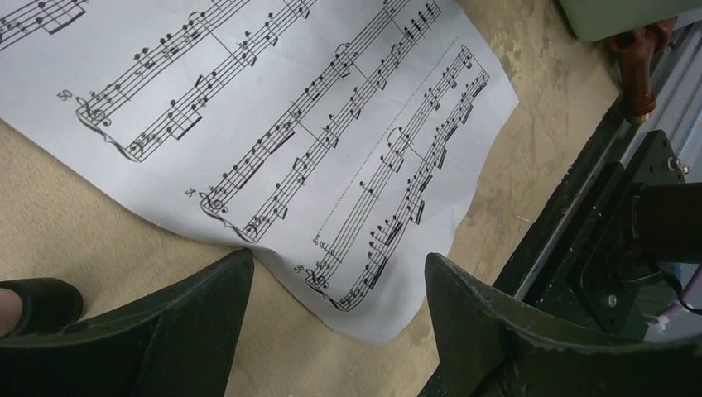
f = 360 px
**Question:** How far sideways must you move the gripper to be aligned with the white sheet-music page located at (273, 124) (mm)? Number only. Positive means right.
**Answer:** -30

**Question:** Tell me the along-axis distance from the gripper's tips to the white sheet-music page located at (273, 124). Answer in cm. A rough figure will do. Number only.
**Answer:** 5

